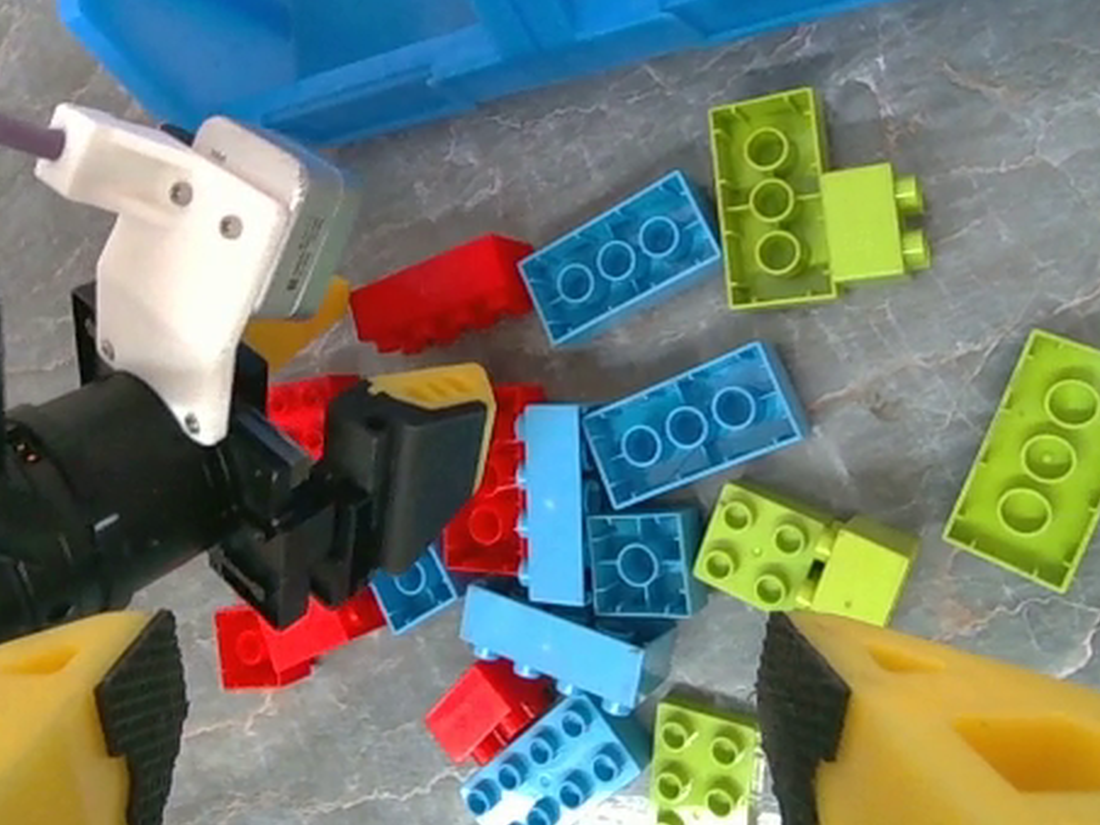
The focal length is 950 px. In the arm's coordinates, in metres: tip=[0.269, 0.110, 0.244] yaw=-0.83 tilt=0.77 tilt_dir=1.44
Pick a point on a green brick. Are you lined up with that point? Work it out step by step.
Green brick: at (1064, 431)
Spot straight below the gripper: (868, 477)
Offset right in the image ≈ 0.052 m
Offset up in the image ≈ 0.014 m
Image right, in the arm's axes = (cos(yaw), sin(yaw)) = (cos(-0.83), sin(-0.83)) = (0.675, -0.738)
Image up, in the arm's axes = (-sin(yaw), cos(yaw)) = (0.738, 0.675)
Move = offset right · image right + offset up · image up = 0.052 · (0.675, -0.738) + 0.014 · (0.738, 0.675) = (0.045, -0.029) m
New position = tip + move = (0.269, 0.110) + (0.045, -0.029) = (0.314, 0.081) m
Distance to move = √(0.045² + (-0.029)²) = 0.054 m
Lined up (within 0.02 m)? 0.054 ≥ 0.02, so no
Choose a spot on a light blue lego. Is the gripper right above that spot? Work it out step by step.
Light blue lego: at (653, 244)
Spot straight below the gripper: (868, 477)
Offset right in the image ≈ -0.059 m
Offset up in the image ≈ 0.074 m
Image right, in the arm's axes = (cos(yaw), sin(yaw)) = (cos(-0.83), sin(-0.83)) = (0.675, -0.738)
Image up, in the arm's axes = (-sin(yaw), cos(yaw)) = (0.738, 0.675)
Move = offset right · image right + offset up · image up = -0.059 · (0.675, -0.738) + 0.074 · (0.738, 0.675) = (0.015, 0.093) m
New position = tip + move = (0.269, 0.110) + (0.015, 0.093) = (0.284, 0.203) m
Distance to move = √(0.015² + 0.093²) = 0.094 m
Lined up (within 0.02 m)? 0.094 ≥ 0.02, so no
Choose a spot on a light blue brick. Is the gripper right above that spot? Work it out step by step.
Light blue brick: at (577, 755)
Spot straight below the gripper: (868, 477)
Offset right in the image ≈ -0.089 m
Offset up in the image ≈ -0.092 m
Image right, in the arm's axes = (cos(yaw), sin(yaw)) = (cos(-0.83), sin(-0.83)) = (0.675, -0.738)
Image up, in the arm's axes = (-sin(yaw), cos(yaw)) = (0.738, 0.675)
Move = offset right · image right + offset up · image up = -0.089 · (0.675, -0.738) + (-0.092) · (0.738, 0.675) = (-0.128, 0.004) m
New position = tip + move = (0.269, 0.110) + (-0.128, 0.004) = (0.141, 0.114) m
Distance to move = √((-0.128)² + 0.004²) = 0.128 m
Lined up (within 0.02 m)? 0.128 ≥ 0.02, so no
